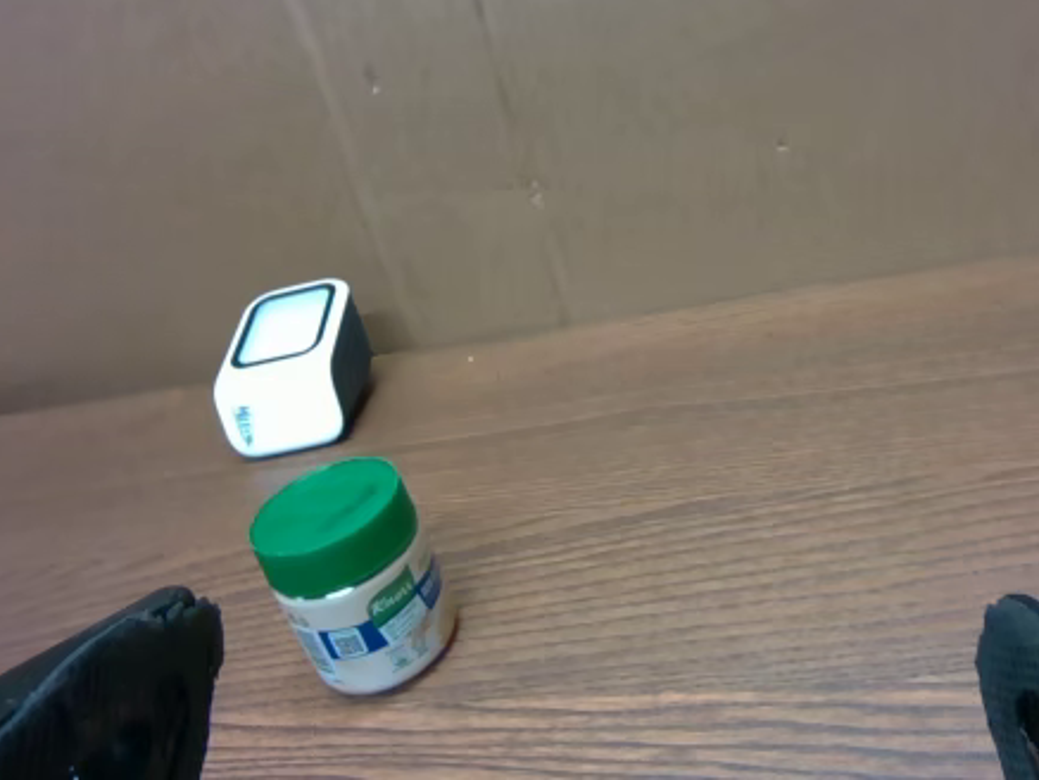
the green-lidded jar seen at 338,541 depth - 30.2 cm
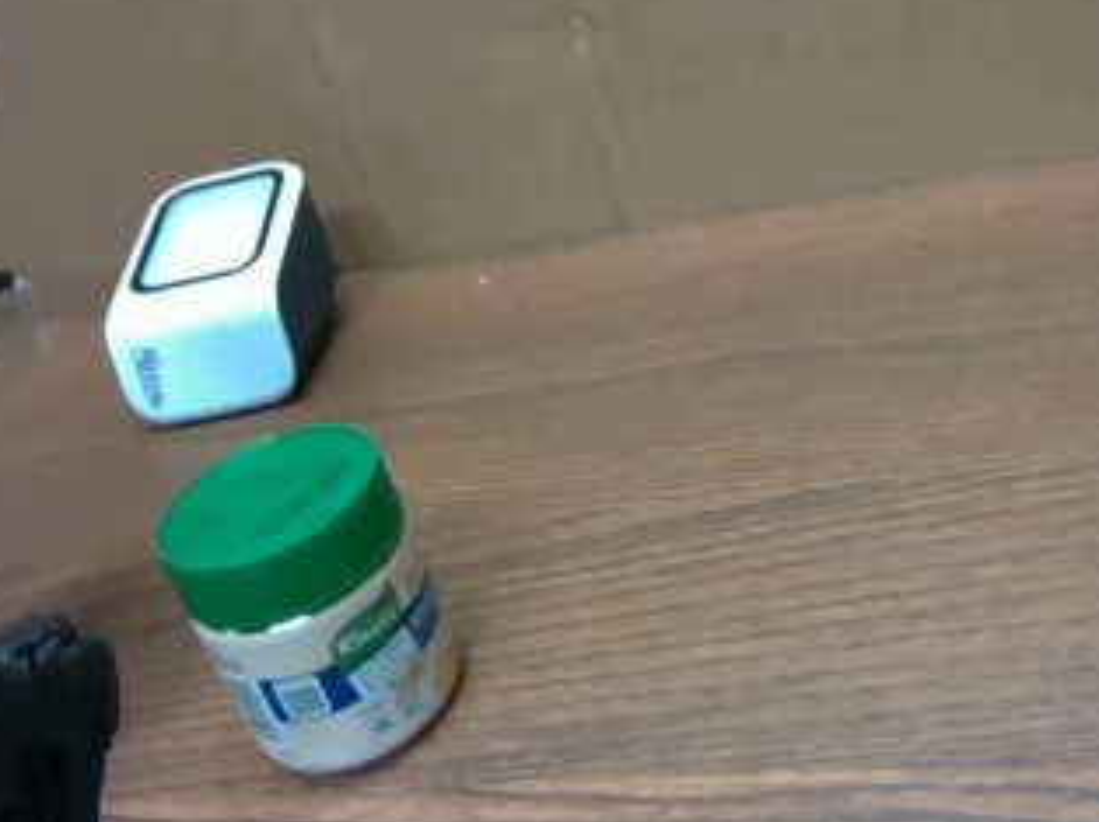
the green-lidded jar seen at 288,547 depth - 30.2 cm
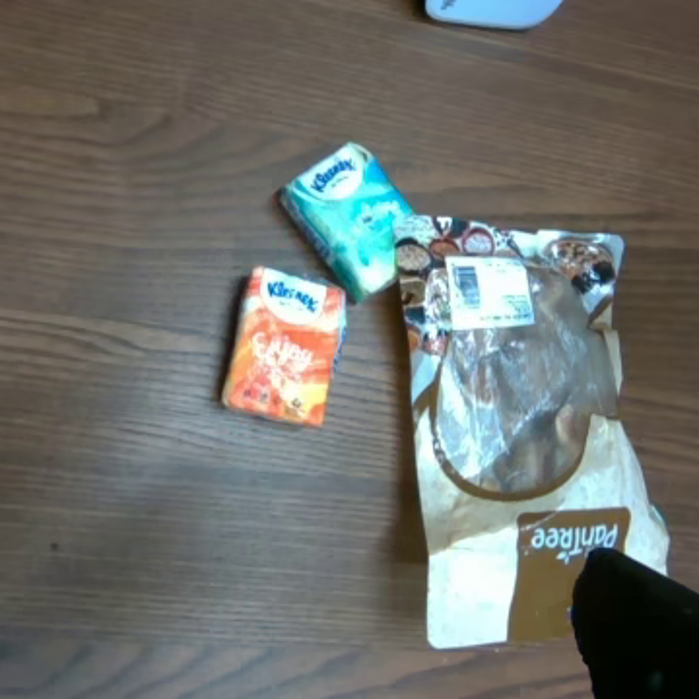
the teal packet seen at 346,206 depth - 33.8 cm
